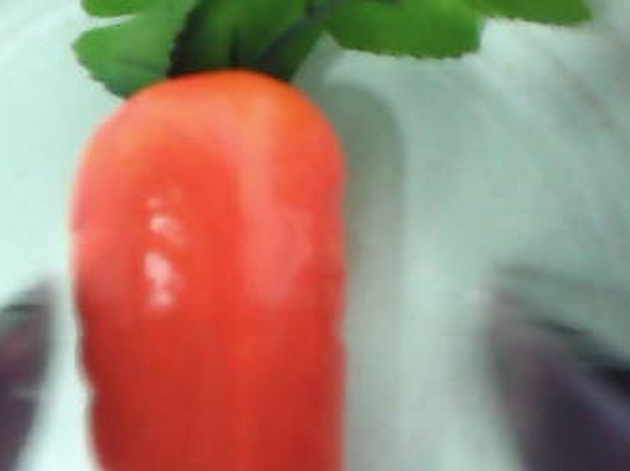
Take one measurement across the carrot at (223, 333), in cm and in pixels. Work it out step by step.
Real span ≈ 3.7 cm
Edges: (81, 333), (340, 333)
Apparent span = 340 - 81 = 259 px
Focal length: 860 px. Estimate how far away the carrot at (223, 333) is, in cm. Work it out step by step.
Distance from the camera = focal length * real span / apparent span = 860 * 3.7 / 259 = 12.3 cm
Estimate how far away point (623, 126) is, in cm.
14.1
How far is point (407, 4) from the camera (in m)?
0.138
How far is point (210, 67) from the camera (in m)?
0.132
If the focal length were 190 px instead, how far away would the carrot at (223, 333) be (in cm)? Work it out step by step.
Distance from the camera = focal length * real span / apparent span = 190 * 3.7 / 259 = 2.7 cm
